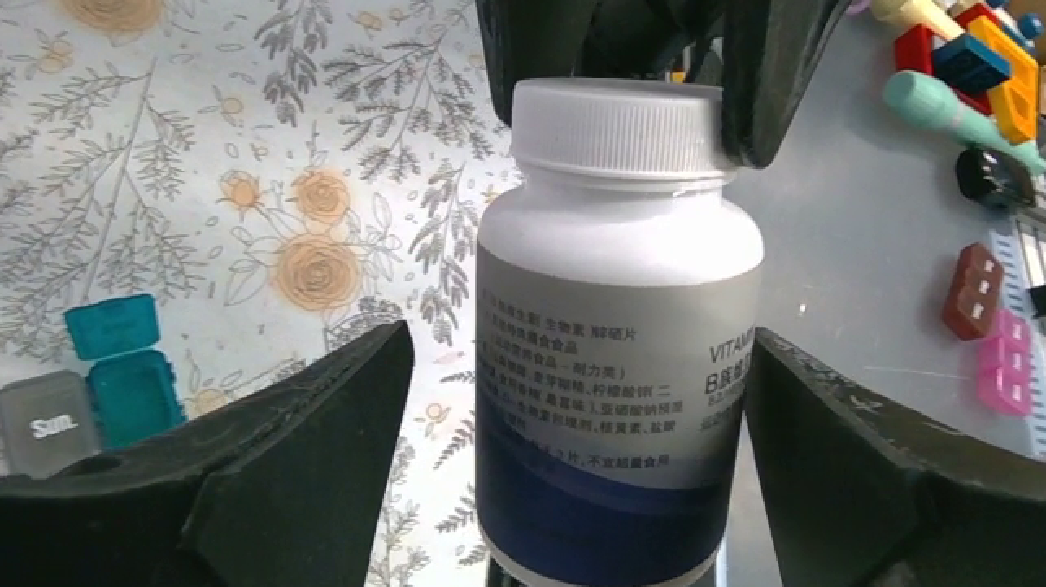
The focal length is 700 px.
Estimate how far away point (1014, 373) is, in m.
0.566
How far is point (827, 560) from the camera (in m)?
0.098
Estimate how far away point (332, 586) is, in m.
0.106
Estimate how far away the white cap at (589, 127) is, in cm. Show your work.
True span ≈ 3.1 cm
Opposite edges: (514, 124), (718, 133)
Apparent span = √((718 - 514)² + (133 - 124)²) = 204 px
Depth = focal length × true span / apparent span = 700 × 3.1 / 204 = 10.6 cm
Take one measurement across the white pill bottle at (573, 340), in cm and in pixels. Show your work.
True span ≈ 4.5 cm
Opposite edges: (477, 336), (750, 348)
Apparent span = √((750 - 477)² + (348 - 336)²) = 273 px
